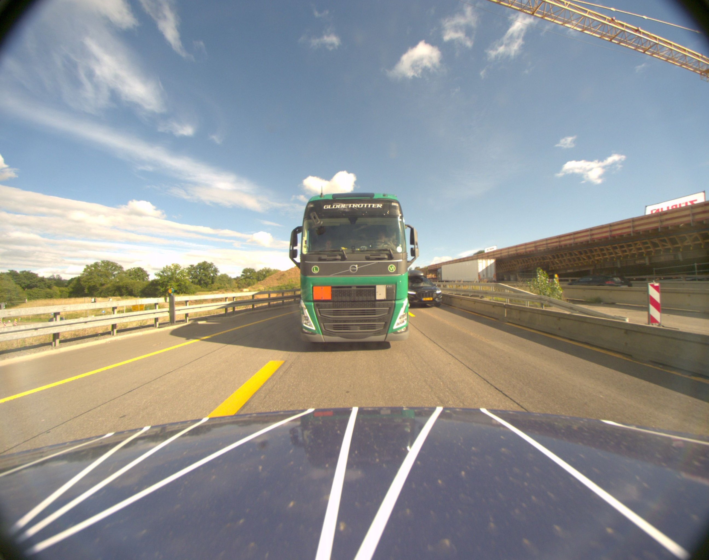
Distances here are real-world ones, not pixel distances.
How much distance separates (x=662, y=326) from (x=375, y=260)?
9.00 metres

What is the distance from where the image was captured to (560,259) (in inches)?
1220

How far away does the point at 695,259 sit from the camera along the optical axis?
67.0ft

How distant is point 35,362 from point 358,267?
772 cm

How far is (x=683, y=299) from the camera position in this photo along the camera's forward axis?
10.4m

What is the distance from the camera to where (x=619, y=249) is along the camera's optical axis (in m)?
24.0

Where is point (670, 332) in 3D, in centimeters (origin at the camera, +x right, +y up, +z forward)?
(832, -132, 659)

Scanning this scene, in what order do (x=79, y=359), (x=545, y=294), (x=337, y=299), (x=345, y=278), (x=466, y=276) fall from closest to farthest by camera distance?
1. (x=337, y=299)
2. (x=345, y=278)
3. (x=79, y=359)
4. (x=545, y=294)
5. (x=466, y=276)

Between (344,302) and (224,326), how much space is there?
7.43 m

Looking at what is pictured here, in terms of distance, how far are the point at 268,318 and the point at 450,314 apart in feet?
28.4

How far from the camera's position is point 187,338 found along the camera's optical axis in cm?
812

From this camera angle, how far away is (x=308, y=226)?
5504 millimetres

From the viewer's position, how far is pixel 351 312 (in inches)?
206

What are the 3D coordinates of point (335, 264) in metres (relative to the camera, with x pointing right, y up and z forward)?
(-0.42, 0.39, 5.19)

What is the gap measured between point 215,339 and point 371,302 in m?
5.48

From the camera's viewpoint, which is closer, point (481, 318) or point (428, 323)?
point (428, 323)

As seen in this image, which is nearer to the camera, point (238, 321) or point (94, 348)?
point (94, 348)

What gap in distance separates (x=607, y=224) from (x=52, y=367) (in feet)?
117

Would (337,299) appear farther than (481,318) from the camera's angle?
No

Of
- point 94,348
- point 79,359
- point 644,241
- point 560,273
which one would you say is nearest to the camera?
point 79,359

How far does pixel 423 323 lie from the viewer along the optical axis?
9299mm

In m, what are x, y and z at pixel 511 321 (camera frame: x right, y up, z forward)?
(4.95, -1.24, 7.95)

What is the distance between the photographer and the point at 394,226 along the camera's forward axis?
560 centimetres
